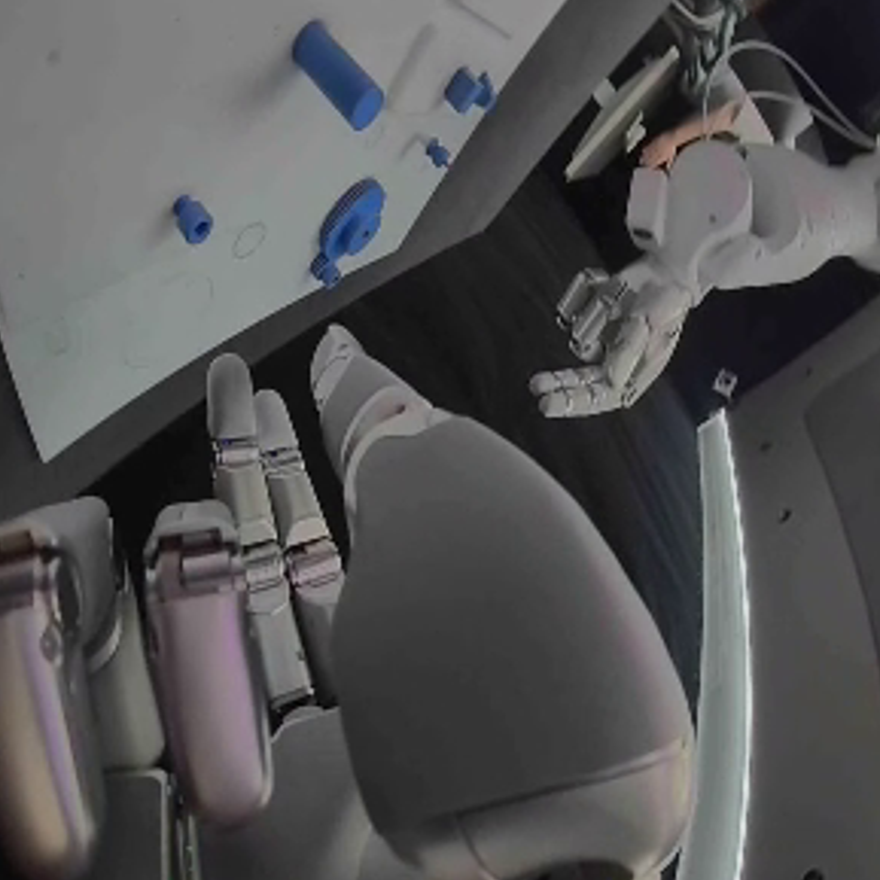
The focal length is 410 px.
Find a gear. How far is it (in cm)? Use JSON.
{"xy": [351, 217], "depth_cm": 27.4}
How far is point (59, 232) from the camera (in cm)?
9.8
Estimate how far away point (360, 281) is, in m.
0.444
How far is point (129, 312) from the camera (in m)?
0.173
